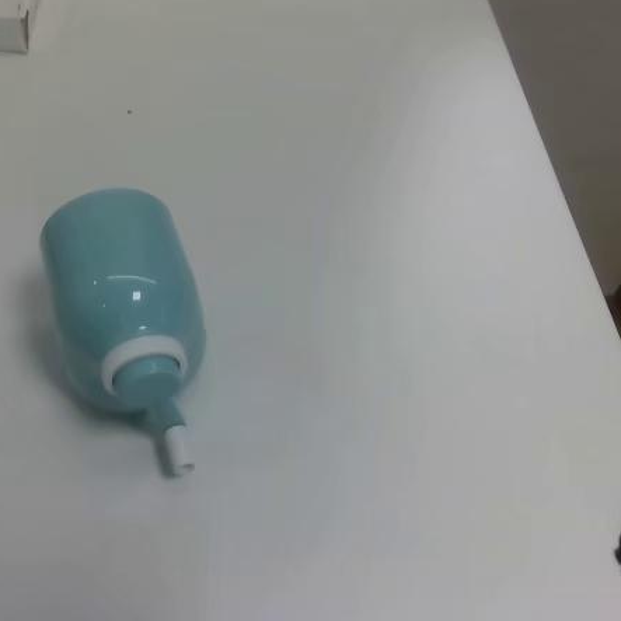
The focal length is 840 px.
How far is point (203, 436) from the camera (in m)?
0.392
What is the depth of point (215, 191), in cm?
49.1
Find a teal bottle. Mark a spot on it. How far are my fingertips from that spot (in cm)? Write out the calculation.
Where the fingertips would meet: at (291, 506), depth: about 12.0 cm
Teal bottle: at (124, 306), depth: about 34.2 cm
Ahead = object depth - fingertip depth = 34.2 - 12.0 = 22.2 cm
Right of the fingertips: about -5.9 cm
Down from the fingertips: about -2.4 cm
Straight-line distance = sqrt(ahead^2 + right^2 + down^2) = sqrt(22.2^2 + (-5.9)^2 + (-2.4)^2) = 23.1 cm
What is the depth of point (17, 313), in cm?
43.0
